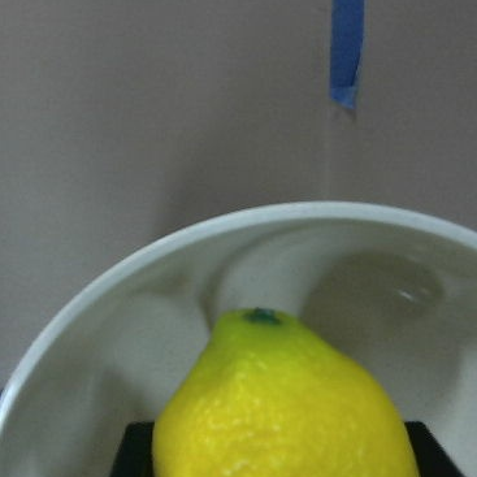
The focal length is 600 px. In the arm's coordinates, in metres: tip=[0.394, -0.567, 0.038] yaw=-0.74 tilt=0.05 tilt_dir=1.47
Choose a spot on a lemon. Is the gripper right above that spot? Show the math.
Lemon: pixel (281, 442)
Spot straight below the gripper: (274, 451)
Offset right in the image ≈ 0.000 m
Offset up in the image ≈ 0.018 m
Image right, in the arm's axes = (cos(yaw), sin(yaw)) = (cos(-0.74), sin(-0.74)) = (0.738, -0.674)
Image up, in the arm's axes = (-sin(yaw), cos(yaw)) = (0.674, 0.738)
Move = offset right × image right + offset up × image up = 0.000 × (0.738, -0.674) + 0.018 × (0.674, 0.738) = (0.012, 0.013) m
Goal = tip + move = (0.394, -0.567) + (0.012, 0.013) = (0.406, -0.554) m
Length of the move = √(0.012² + 0.013²) = 0.018 m
Lined up (within 0.02 m)? 0.018 < 0.02, so yes
